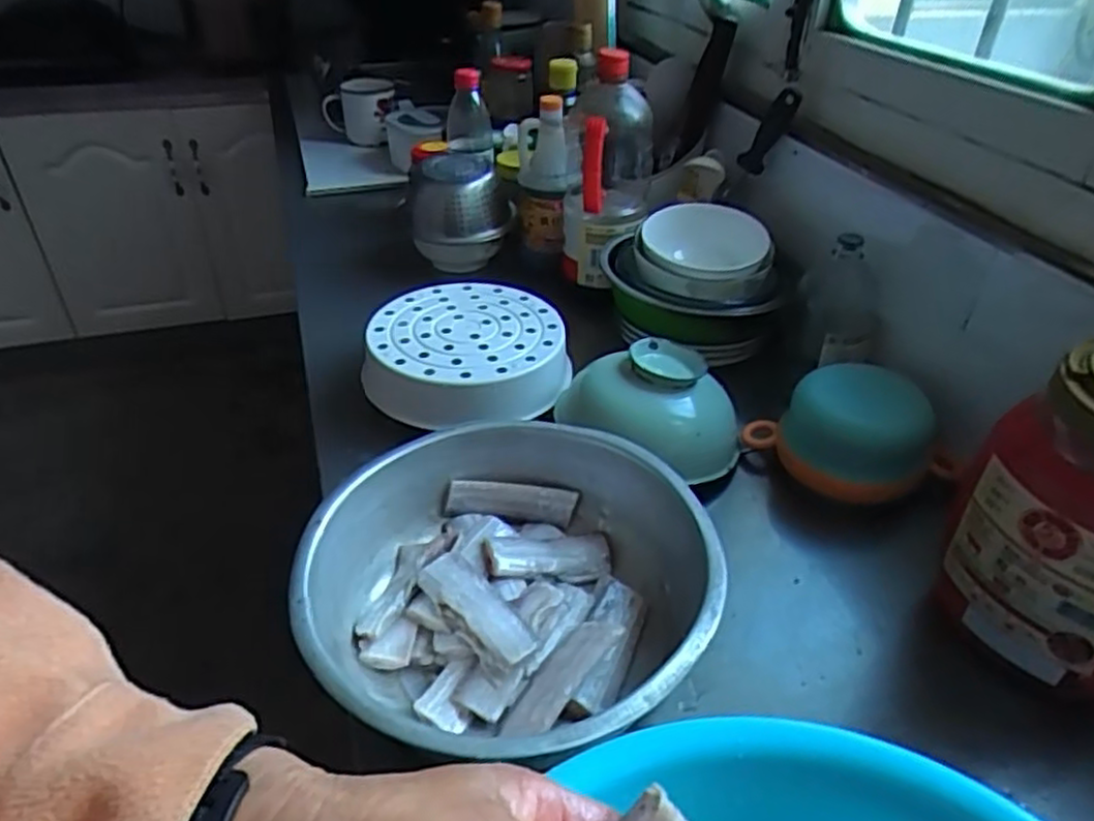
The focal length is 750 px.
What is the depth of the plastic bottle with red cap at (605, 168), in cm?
89.3
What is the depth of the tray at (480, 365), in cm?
76.7
